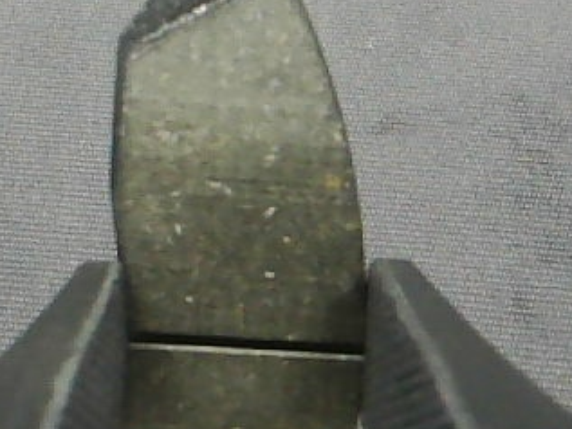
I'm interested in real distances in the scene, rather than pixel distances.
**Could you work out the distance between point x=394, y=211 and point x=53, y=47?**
15.3 cm

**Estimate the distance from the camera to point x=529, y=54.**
36.4 cm

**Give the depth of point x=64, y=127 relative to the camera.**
34.4 cm

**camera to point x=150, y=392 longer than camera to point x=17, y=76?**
No

